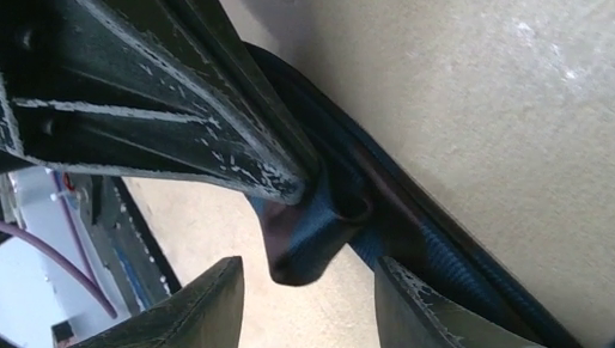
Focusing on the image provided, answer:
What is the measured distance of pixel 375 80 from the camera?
15.1cm

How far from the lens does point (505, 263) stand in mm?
133

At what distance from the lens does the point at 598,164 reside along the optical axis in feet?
0.35

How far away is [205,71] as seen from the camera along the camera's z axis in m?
0.12

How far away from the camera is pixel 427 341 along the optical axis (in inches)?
3.36

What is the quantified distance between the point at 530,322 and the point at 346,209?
5.8cm

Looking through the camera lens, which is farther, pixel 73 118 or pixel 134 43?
pixel 73 118

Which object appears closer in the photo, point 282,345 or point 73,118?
point 73,118

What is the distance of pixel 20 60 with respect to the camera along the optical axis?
0.417ft

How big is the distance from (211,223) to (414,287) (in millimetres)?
183

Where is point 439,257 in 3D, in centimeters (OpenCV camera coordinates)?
(3.6, 2.2, 14.2)

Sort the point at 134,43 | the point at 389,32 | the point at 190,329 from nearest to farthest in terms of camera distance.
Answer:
the point at 190,329 < the point at 134,43 < the point at 389,32

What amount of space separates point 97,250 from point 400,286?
46.1 centimetres

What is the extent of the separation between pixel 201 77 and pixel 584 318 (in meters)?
0.10

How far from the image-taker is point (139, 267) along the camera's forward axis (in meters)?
0.42

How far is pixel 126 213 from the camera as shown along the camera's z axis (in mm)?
410

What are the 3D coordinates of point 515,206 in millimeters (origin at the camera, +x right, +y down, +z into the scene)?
(50, 8, 126)

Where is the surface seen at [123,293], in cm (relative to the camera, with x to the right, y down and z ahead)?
(-16.0, 10.4, 46.1)

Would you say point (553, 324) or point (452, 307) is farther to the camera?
point (553, 324)

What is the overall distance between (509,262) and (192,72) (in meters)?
0.09

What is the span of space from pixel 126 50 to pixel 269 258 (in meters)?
0.08

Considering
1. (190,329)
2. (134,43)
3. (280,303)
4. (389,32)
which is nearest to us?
(190,329)

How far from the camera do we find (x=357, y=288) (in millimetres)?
190
